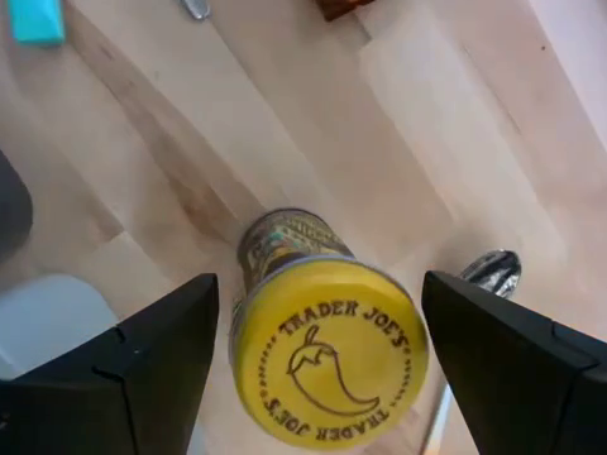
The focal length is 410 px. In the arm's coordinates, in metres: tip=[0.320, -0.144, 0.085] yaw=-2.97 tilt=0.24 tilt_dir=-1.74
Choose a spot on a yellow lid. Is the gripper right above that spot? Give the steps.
Yellow lid: pixel (324, 357)
Where the gripper would land: (330, 293)
Offset right in the image ≈ -0.004 m
Offset up in the image ≈ -0.010 m
Image right, in the arm's axes = (cos(yaw), sin(yaw)) = (cos(-2.97), sin(-2.97)) = (-0.985, -0.171)
Image up, in the arm's axes = (-sin(yaw), cos(yaw)) = (0.171, -0.985)
Move = offset right * image right + offset up * image up = -0.004 * (-0.985, -0.171) + (-0.010) * (0.171, -0.985) = (0.002, 0.011) m
Goal = tip + move = (0.320, -0.144) + (0.002, 0.011) = (0.322, -0.133) m
Length of the move = sqrt(0.002^2 + 0.011^2) = 0.011 m
Lined up (within 0.02 m)? 0.011 < 0.02, so yes
